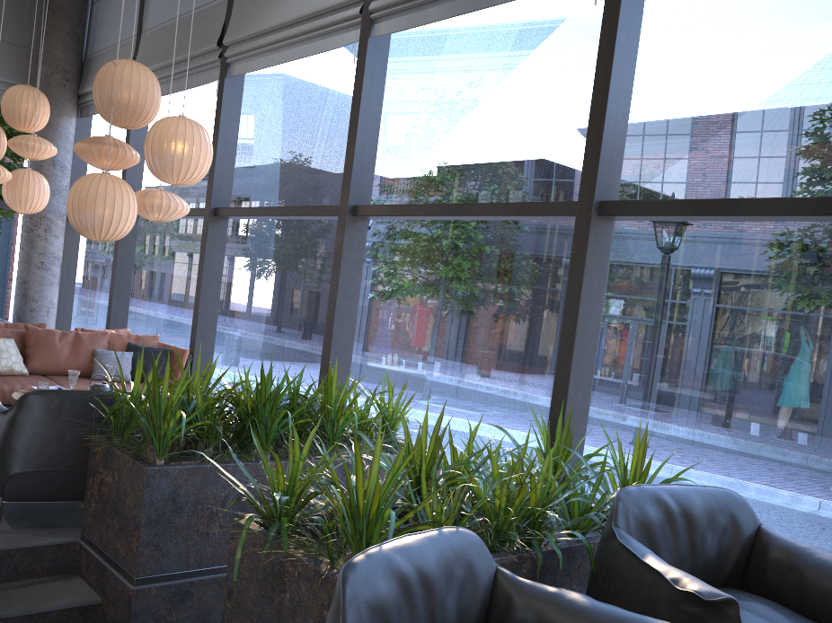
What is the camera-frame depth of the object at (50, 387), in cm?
590.7
